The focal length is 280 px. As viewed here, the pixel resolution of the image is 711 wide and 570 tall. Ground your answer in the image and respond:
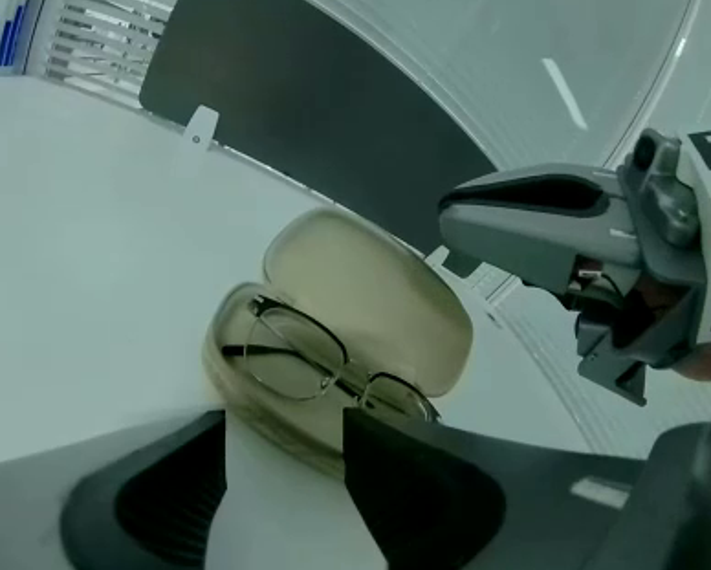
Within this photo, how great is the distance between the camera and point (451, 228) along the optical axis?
0.492ft

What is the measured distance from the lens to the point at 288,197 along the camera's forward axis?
1.291 ft

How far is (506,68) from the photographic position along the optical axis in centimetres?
46.2

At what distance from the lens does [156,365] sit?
110mm

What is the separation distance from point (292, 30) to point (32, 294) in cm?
43.0

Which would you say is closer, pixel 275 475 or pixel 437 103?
pixel 275 475

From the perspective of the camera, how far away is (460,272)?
72.9cm

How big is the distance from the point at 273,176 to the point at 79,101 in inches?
12.78

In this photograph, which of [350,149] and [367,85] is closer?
[367,85]

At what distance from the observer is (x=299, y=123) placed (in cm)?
38.4

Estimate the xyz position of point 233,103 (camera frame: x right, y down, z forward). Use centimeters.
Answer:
(-16.6, -26.8, 33.0)

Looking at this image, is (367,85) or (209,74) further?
(367,85)

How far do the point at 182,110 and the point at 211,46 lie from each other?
0.102 m

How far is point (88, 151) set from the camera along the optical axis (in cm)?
17.0

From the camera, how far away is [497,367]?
45.6cm

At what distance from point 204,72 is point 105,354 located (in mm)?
398

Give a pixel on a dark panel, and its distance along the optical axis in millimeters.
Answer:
(323, 90), 363 millimeters

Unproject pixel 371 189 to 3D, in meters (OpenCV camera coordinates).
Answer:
(0.032, -0.174, 0.498)

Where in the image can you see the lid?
(382,297)
